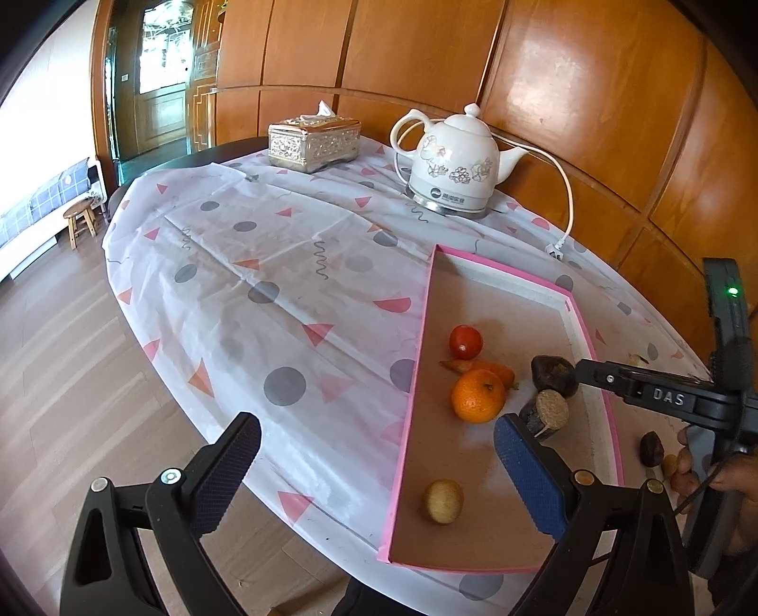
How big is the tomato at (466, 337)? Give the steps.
True span ≈ 2.8 cm
Edges: (466, 325), (466, 359)
Span in pixels = 359 - 325 = 34 px
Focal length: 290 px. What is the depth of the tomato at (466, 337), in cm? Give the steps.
Depth = focal length * true span / span in pixels = 290 * 2.8 / 34 = 23.9 cm
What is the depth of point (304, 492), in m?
0.17
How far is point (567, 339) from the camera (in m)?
0.29
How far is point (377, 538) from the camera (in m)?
0.15
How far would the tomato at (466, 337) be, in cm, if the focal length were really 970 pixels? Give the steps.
Depth = focal length * true span / span in pixels = 970 * 2.8 / 34 = 79.9 cm
